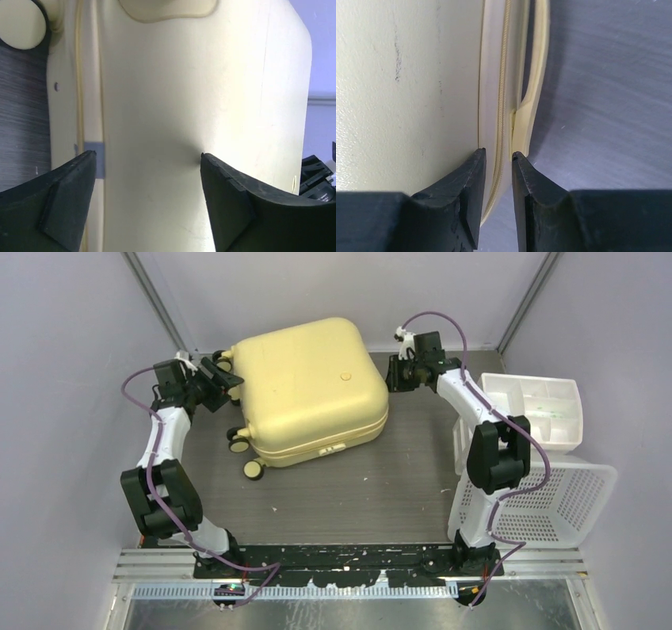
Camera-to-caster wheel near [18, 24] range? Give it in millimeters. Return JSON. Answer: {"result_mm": 227}
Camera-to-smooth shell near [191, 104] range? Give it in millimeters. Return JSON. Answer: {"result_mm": 149}
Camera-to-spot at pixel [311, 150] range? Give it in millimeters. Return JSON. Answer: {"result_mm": 880}
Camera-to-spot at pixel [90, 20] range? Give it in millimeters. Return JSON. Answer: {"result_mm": 140}
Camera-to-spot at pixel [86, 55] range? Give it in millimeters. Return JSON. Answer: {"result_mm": 144}
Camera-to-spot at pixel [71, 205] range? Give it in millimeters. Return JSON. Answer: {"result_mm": 101}
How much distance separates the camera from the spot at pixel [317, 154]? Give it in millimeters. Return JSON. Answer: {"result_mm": 867}
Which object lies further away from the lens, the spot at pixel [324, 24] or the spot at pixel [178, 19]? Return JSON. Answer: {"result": "spot at pixel [324, 24]"}
